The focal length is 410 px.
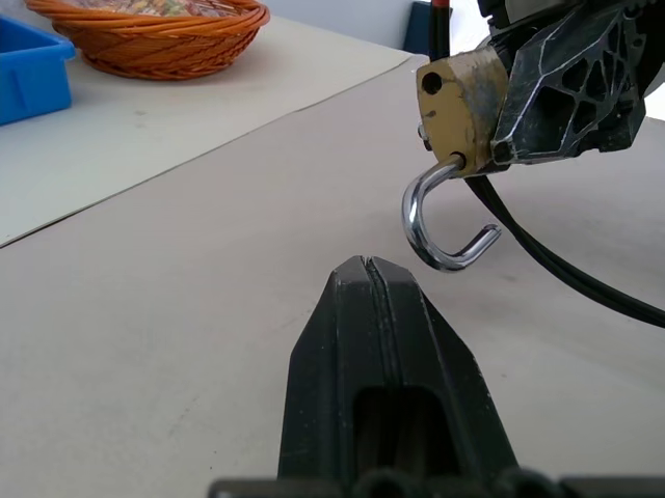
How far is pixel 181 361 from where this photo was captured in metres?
0.19

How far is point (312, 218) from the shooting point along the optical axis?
0.29 meters

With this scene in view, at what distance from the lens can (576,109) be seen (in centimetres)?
9.5

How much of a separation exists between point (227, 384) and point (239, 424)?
21 mm

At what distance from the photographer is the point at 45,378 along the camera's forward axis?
0.582ft

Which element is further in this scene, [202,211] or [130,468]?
[202,211]

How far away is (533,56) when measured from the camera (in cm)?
9.5

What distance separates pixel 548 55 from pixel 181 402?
0.595 feet

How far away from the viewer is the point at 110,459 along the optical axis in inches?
6.15

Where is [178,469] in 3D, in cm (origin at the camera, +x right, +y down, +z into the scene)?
(-5.9, 8.6, 15.7)

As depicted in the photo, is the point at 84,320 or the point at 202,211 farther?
the point at 202,211

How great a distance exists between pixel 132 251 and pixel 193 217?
0.05m

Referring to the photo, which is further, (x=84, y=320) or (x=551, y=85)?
(x=84, y=320)

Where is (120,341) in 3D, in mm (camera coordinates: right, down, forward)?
(-102, 45, 196)

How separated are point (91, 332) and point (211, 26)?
0.35 metres

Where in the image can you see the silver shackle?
(414, 212)

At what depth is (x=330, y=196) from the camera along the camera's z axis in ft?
1.02

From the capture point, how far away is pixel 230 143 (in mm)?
364
